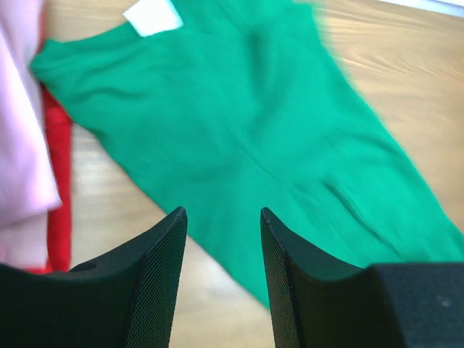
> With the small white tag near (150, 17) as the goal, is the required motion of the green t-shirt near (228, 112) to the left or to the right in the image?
Left.
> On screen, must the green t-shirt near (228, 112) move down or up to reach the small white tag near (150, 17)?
Up.
